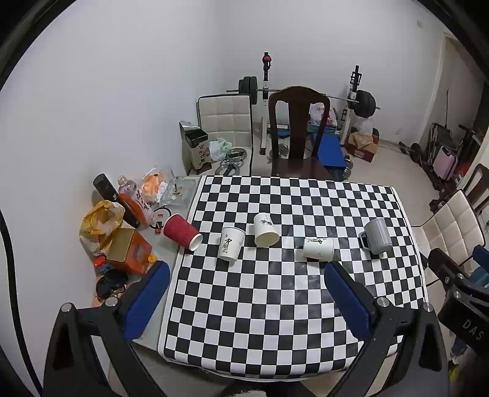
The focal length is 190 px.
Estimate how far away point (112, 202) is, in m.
0.486
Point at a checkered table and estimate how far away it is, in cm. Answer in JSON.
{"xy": [275, 305], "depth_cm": 44.8}
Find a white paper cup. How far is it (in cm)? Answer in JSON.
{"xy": [231, 248], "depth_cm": 50.7}
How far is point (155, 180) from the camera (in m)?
0.705
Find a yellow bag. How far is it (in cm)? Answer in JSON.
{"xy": [101, 220], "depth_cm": 44.8}
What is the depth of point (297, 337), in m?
0.386
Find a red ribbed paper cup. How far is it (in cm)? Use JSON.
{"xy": [182, 232], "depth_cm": 52.9}
